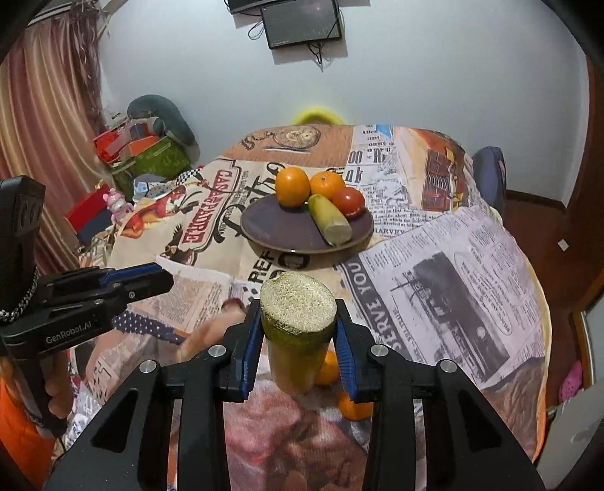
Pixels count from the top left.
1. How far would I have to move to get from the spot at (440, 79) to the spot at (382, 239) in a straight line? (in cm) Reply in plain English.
I'd say 123.9 cm.
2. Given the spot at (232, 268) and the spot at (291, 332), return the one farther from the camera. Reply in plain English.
The farther one is the spot at (232, 268).
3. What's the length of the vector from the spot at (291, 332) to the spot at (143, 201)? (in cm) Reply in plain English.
That's roughly 54.4 cm.
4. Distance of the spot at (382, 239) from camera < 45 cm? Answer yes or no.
yes
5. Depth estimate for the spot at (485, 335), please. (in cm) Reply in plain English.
About 18.1 cm from the camera.
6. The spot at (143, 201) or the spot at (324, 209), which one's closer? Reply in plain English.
Looks like the spot at (324, 209).
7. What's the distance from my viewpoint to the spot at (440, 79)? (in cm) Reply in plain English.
I'd say 82.0 cm.
